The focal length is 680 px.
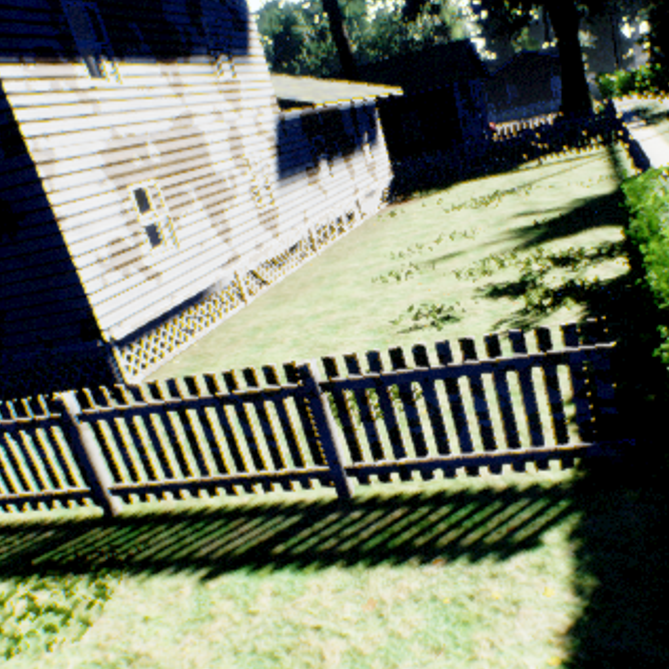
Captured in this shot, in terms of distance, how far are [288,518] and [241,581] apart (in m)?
0.98

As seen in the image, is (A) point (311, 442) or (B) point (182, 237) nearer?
(A) point (311, 442)

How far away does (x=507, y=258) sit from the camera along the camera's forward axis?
15327 millimetres

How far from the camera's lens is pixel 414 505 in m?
6.92

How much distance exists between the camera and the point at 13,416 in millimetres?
8786

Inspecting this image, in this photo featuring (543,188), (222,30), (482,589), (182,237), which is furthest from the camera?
(543,188)

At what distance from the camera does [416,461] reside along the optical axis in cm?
703

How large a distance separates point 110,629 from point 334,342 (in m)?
7.16

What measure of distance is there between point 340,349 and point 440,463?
5663 mm

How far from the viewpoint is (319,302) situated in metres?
16.2

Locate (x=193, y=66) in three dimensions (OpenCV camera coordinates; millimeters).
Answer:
(-3313, -6512, 16955)

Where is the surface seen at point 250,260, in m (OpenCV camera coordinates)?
(-2.07, -1.91, 17.91)

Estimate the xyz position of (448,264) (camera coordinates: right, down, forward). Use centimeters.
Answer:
(287, -171, 1637)

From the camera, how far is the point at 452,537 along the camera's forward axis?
6.23 m

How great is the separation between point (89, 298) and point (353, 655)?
9372 millimetres

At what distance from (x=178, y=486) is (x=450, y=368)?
372cm

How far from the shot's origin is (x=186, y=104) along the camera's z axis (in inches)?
649

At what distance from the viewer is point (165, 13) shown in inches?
639

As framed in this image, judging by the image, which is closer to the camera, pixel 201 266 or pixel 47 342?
pixel 47 342

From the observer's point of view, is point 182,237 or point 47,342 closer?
point 47,342

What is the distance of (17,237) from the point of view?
42.3ft

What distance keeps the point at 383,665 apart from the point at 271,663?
95 centimetres

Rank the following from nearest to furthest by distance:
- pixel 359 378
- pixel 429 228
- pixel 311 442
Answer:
pixel 359 378 < pixel 311 442 < pixel 429 228
